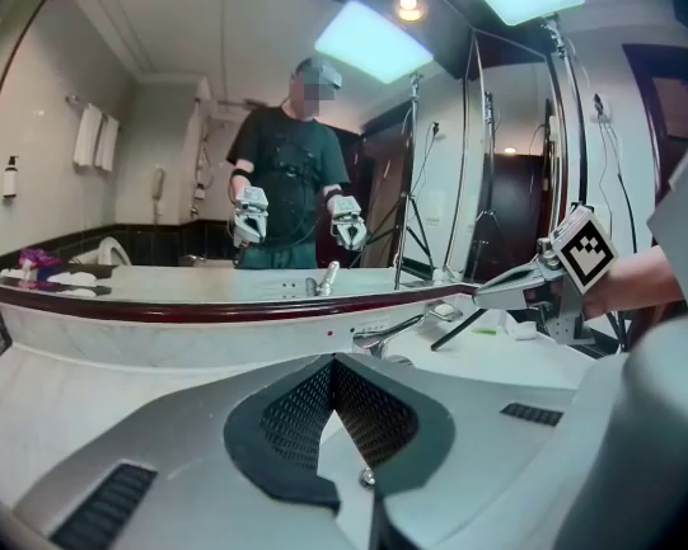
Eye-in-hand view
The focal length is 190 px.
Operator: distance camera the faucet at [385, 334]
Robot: About 29.4 cm
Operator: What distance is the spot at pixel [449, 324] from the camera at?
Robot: About 59.4 cm
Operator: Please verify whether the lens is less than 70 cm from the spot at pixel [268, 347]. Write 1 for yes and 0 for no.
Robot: 1
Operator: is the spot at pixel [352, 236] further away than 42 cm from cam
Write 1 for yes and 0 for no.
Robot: 1
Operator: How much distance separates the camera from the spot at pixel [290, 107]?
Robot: About 65.9 cm
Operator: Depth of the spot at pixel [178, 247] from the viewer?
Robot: About 130.2 cm
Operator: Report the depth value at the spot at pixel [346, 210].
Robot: About 66.8 cm
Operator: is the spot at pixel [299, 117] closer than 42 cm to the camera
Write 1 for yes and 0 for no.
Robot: 0
